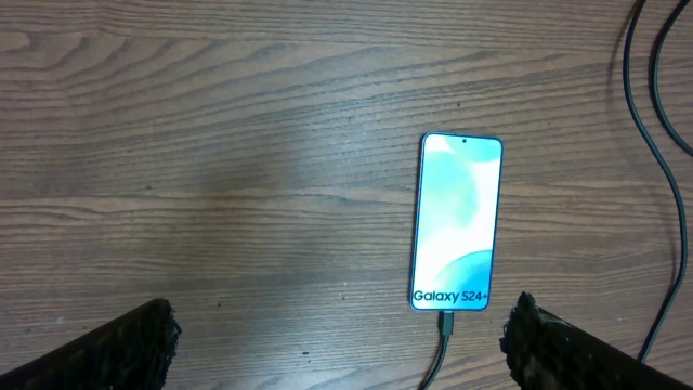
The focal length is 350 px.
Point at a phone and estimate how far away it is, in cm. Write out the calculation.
Pixel: (460, 157)
Edge pixels: (449, 310), (463, 135)
Size in pixels = sqrt((463 - 449)**2 + (310 - 135)**2) = 176 px
Real size ~ 15.6 cm
Depth = focal length * real size / size in pixels = 350 * 15.6 / 176 = 31.0 cm
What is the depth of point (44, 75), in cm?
26.2
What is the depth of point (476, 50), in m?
0.31
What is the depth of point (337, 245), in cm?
30.5
